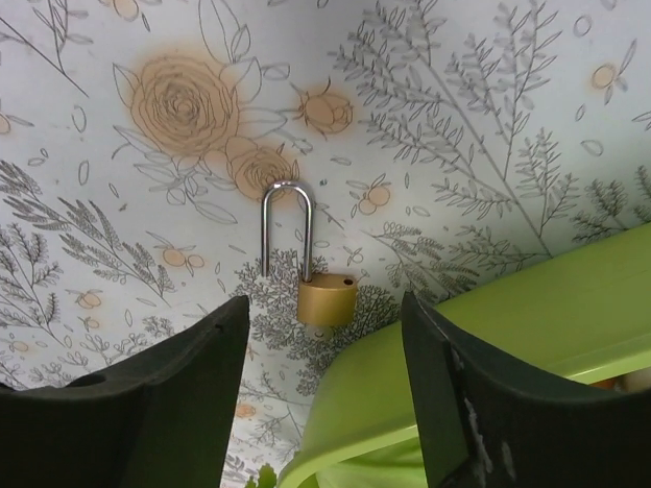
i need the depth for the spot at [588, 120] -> 6 in.
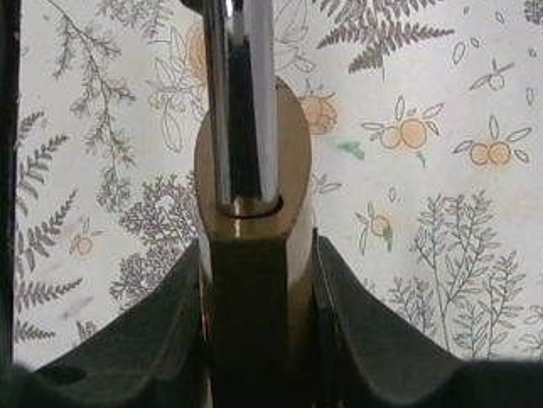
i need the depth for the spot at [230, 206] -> 3 in.
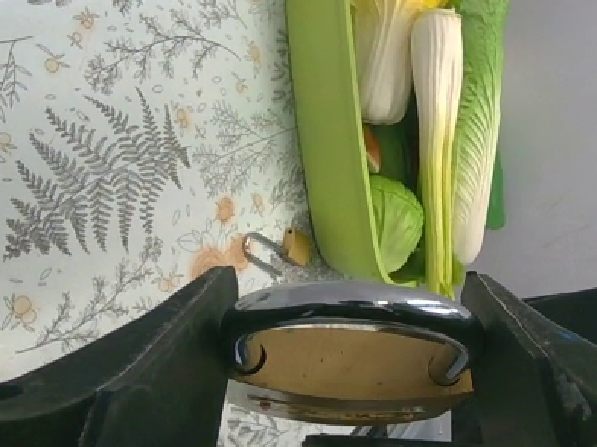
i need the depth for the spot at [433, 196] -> 23 in.
